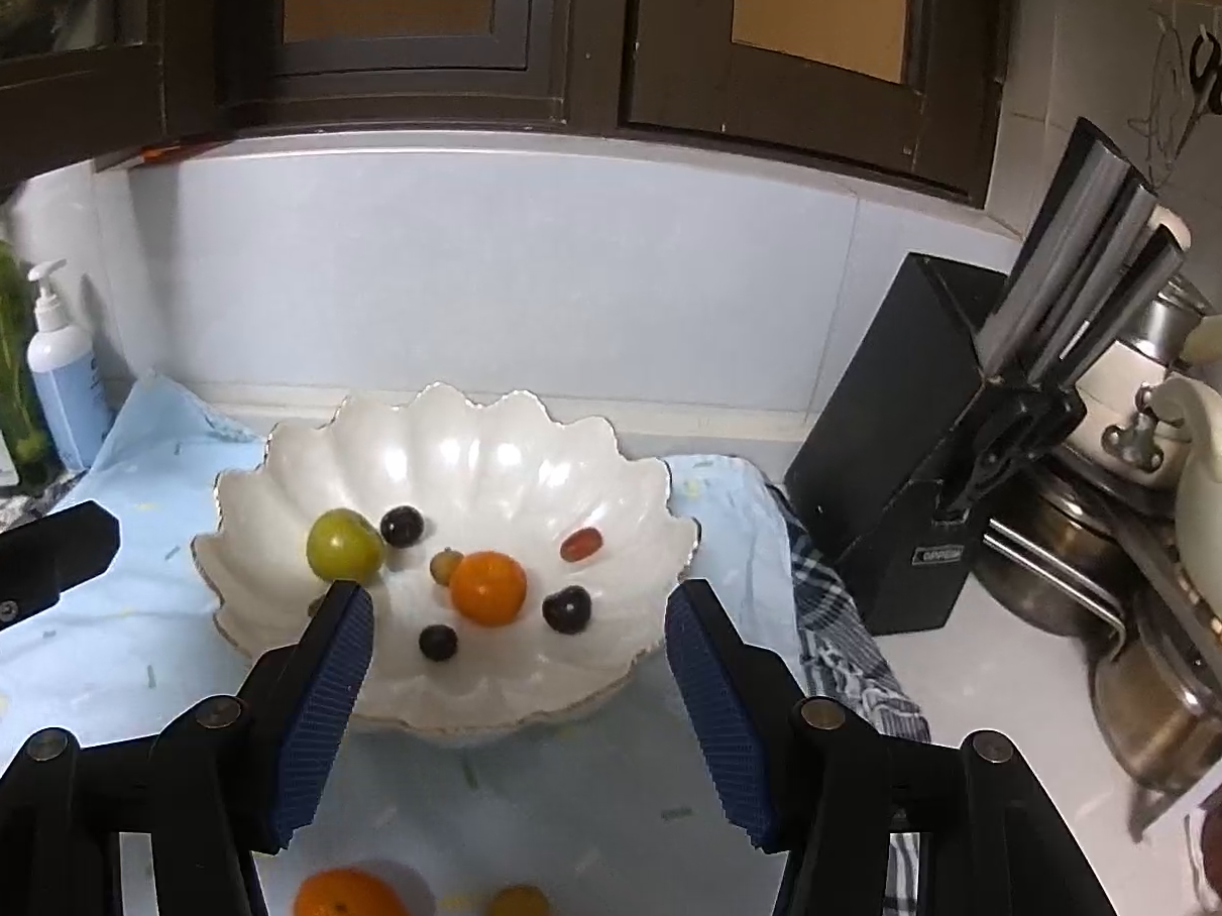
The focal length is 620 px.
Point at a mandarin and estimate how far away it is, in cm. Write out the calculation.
Position in the image: (489, 588)
Edge pixels: (450, 576), (525, 601)
Size in the image = sqrt((525 - 450)^2 + (601 - 576)^2) = 79 px
Real size: about 4.4 cm
Distance from the camera = focal length * real size / size in the image = 620 * 4.4 / 79 = 34.5 cm
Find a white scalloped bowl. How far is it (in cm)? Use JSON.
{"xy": [470, 420], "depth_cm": 45.1}
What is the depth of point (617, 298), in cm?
43.3
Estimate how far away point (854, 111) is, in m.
0.41
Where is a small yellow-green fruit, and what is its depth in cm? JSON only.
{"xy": [517, 913], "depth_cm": 19.2}
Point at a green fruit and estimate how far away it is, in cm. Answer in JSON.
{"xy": [342, 547], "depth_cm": 33.9}
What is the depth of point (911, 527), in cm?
31.1
